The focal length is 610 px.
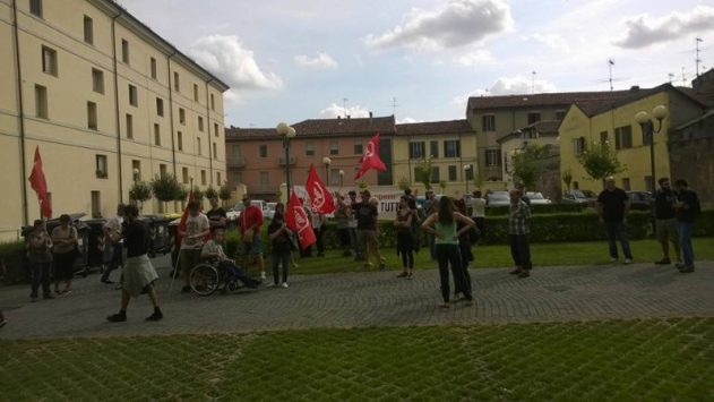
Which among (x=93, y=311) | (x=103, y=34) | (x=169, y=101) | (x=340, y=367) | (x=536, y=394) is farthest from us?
(x=169, y=101)

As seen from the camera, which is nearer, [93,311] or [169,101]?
[93,311]

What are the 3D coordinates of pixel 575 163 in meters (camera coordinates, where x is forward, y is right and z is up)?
(49.16, 17.58, 3.01)

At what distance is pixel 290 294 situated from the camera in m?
10.7

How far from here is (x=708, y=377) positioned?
5246mm

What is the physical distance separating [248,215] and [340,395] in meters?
7.90

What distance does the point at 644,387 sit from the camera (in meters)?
5.08

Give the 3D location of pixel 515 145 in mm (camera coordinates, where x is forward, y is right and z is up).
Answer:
(63594, 16501, 5775)

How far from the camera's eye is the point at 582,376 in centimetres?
541

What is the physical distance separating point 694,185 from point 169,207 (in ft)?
116

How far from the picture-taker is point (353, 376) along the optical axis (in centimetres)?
570

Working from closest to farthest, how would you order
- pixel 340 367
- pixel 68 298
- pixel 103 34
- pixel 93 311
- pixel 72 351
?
pixel 340 367, pixel 72 351, pixel 93 311, pixel 68 298, pixel 103 34

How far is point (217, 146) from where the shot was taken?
60.8m

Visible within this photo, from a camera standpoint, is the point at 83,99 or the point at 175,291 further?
the point at 83,99

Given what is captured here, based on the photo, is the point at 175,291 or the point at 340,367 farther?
the point at 175,291

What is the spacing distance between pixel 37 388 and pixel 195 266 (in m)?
5.67

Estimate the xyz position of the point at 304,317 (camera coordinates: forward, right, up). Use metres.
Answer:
(8.56, -0.73, -1.63)

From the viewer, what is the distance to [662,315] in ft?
25.0

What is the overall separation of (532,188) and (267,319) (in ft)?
155

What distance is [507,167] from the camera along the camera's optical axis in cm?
6506

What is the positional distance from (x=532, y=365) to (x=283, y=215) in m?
7.18

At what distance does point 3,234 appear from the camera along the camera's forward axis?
27344mm

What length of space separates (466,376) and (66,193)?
3185 centimetres
